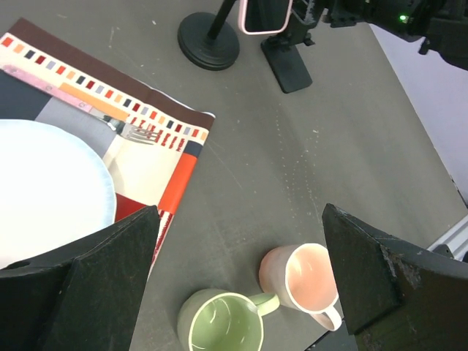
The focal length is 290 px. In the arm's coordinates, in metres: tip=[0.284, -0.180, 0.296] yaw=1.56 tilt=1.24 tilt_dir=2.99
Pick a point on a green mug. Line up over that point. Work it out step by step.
Green mug: pixel (218, 319)
Where the gripper would land: (165, 253)
Gap right in the picture ≈ 0.077 m
Gap up in the picture ≈ -0.086 m
Picture right, in the arm's axes = (cos(yaw), sin(yaw)) = (cos(1.56), sin(1.56)) = (0.011, 1.000)
Picture up, in the arm's axes = (-sin(yaw), cos(yaw)) = (-1.000, 0.011)
Move = gap right × picture right + gap up × picture up = 0.077 × (0.011, 1.000) + (-0.086) × (-1.000, 0.011) = (0.087, 0.076) m
Goal = tip + move = (0.284, -0.180) + (0.087, 0.076) = (0.371, -0.104) m
Length of the move = √(0.087² + 0.076²) = 0.116 m
Lined up before the move (within 0.02 m)? 0.116 ≥ 0.02, so no
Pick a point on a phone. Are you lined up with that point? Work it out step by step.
Phone: pixel (260, 16)
Where the gripper would land: (165, 253)
Gap right in the picture ≈ 0.073 m
Gap up in the picture ≈ 0.286 m
Picture right, in the arm's axes = (cos(yaw), sin(yaw)) = (cos(1.56), sin(1.56)) = (0.011, 1.000)
Picture up, in the arm's axes = (-sin(yaw), cos(yaw)) = (-1.000, 0.011)
Move = gap right × picture right + gap up × picture up = 0.073 × (0.011, 1.000) + 0.286 × (-1.000, 0.011) = (-0.285, 0.076) m
Goal = tip + move = (0.284, -0.180) + (-0.285, 0.076) = (-0.001, -0.104) m
Length of the move = √((-0.285)² + 0.076²) = 0.295 m
Lined up (within 0.02 m)? 0.295 ≥ 0.02, so no
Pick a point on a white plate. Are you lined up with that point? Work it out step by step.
White plate: pixel (57, 193)
Where the gripper would land: (165, 253)
Gap right in the picture ≈ -0.141 m
Gap up in the picture ≈ 0.064 m
Picture right, in the arm's axes = (cos(yaw), sin(yaw)) = (cos(1.56), sin(1.56)) = (0.011, 1.000)
Picture up, in the arm's axes = (-sin(yaw), cos(yaw)) = (-1.000, 0.011)
Move = gap right × picture right + gap up × picture up = -0.141 × (0.011, 1.000) + 0.064 × (-1.000, 0.011) = (-0.066, -0.140) m
Goal = tip + move = (0.284, -0.180) + (-0.066, -0.140) = (0.218, -0.320) m
Length of the move = √((-0.066)² + (-0.140)²) = 0.155 m
Lined up (within 0.02 m)? 0.155 ≥ 0.02, so no
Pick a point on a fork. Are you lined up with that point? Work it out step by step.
Fork: pixel (134, 133)
Where the gripper would land: (165, 253)
Gap right in the picture ≈ -0.062 m
Gap up in the picture ≈ 0.166 m
Picture right, in the arm's axes = (cos(yaw), sin(yaw)) = (cos(1.56), sin(1.56)) = (0.011, 1.000)
Picture up, in the arm's axes = (-sin(yaw), cos(yaw)) = (-1.000, 0.011)
Move = gap right × picture right + gap up × picture up = -0.062 × (0.011, 1.000) + 0.166 × (-1.000, 0.011) = (-0.167, -0.060) m
Goal = tip + move = (0.284, -0.180) + (-0.167, -0.060) = (0.117, -0.240) m
Length of the move = √((-0.167)² + (-0.060)²) = 0.177 m
Lined up (within 0.02 m)? 0.177 ≥ 0.02, so no
